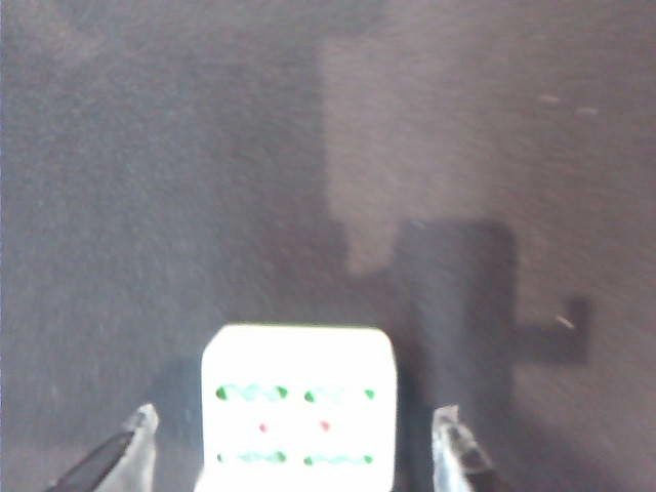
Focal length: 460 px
1. ok so the point at (488, 393) and the point at (311, 391), which one is further away from the camera in this shot
the point at (488, 393)
2. What's the length of the vector from the point at (488, 393) to the point at (521, 415) in cm?
about 1.1 cm
3. More than 6 cm between the camera and the point at (111, 312)?
yes
